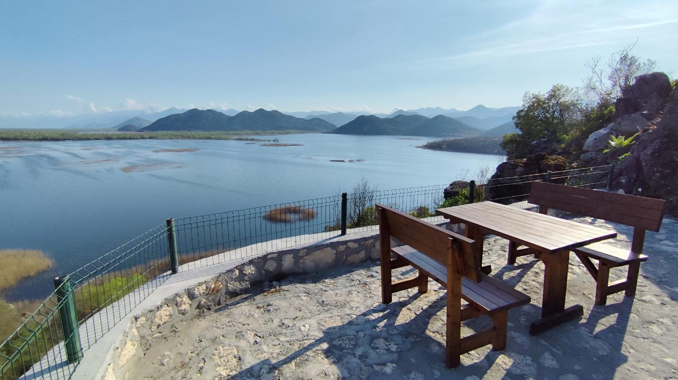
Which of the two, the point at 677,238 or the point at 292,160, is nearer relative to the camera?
the point at 677,238

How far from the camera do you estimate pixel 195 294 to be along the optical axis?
3.22m

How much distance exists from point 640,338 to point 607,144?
428 inches

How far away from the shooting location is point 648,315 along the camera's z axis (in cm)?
297

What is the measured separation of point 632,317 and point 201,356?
3586mm

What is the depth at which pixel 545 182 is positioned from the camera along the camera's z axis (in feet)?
14.3

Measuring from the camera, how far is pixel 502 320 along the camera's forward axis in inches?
97.0

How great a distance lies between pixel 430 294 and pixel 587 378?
1.39m

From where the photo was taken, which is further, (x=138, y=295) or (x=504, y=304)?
(x=138, y=295)

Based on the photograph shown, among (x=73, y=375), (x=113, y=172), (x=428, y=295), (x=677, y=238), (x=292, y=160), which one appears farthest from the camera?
(x=292, y=160)

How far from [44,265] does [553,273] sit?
15686mm

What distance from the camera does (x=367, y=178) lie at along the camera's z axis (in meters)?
27.9

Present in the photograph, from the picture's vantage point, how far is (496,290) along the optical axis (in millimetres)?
2533

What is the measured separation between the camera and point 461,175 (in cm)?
2769

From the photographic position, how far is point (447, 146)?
5992 cm

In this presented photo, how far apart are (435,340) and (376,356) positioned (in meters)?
0.51

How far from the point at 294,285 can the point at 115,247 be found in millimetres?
12215

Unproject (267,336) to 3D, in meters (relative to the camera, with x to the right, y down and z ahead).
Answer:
(-0.59, 1.21, 2.80)

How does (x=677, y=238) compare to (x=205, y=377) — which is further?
(x=677, y=238)

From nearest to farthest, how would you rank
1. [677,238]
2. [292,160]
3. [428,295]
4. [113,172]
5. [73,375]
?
[73,375], [428,295], [677,238], [113,172], [292,160]

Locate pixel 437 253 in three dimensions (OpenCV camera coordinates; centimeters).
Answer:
(67, 43, 231)

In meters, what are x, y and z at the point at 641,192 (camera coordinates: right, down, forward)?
(6.41, 0.05, 7.24)

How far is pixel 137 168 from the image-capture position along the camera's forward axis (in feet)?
109
